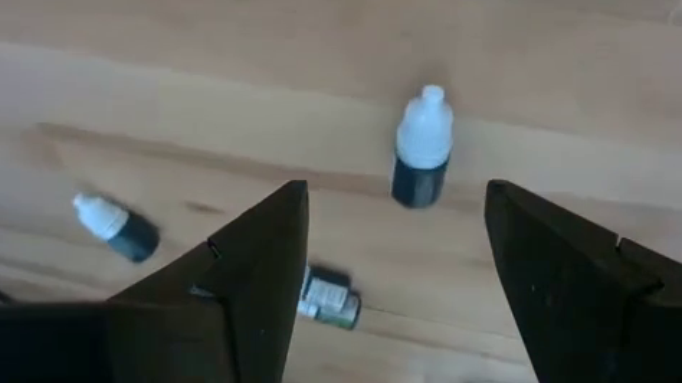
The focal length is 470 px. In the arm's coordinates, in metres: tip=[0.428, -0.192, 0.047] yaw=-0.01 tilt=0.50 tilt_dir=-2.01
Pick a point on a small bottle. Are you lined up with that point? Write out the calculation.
Small bottle: at (425, 128)
Where the gripper would land: (430, 92)
Offset right in the image: about 0.000 m
Offset up in the image: about -0.010 m
Image right, in the arm's axes = (cos(yaw), sin(yaw)) = (cos(-0.01), sin(-0.01)) = (1.000, -0.010)
Image up, in the arm's axes = (-sin(yaw), cos(yaw)) = (0.010, 1.000)
Move = offset right * image right + offset up * image up = 0.000 * (1.000, -0.010) + (-0.010) * (0.010, 1.000) = (0.000, -0.010) m
Target = tip + move = (0.428, -0.192) + (0.000, -0.010) = (0.428, -0.202) m
Length of the move = sqrt(0.000^2 + (-0.010)^2) = 0.010 m
Lined up (within 0.02 m)? 0.010 < 0.02, so yes
